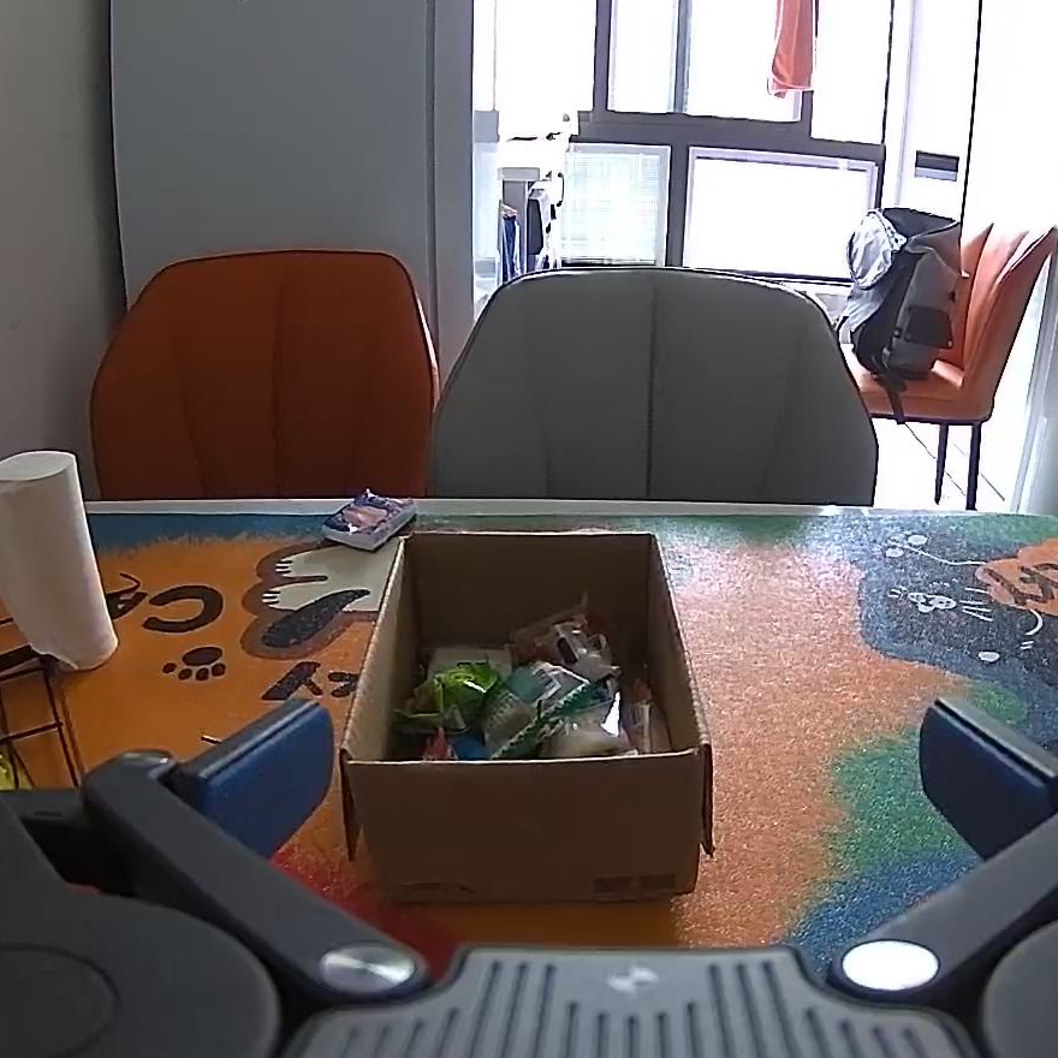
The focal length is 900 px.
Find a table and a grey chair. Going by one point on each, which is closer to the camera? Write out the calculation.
Table: at (831, 687), depth ≈ 57.7 cm
Grey chair: at (652, 399), depth ≈ 99.6 cm
Depths: 57.7 < 99.6
Closer to the camera: table
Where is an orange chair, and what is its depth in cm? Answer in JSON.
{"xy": [268, 380], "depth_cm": 108.3}
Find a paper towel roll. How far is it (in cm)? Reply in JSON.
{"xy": [43, 556], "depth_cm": 48.8}
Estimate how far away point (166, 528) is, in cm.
72.1
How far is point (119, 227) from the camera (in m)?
1.092
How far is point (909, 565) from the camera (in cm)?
73.1
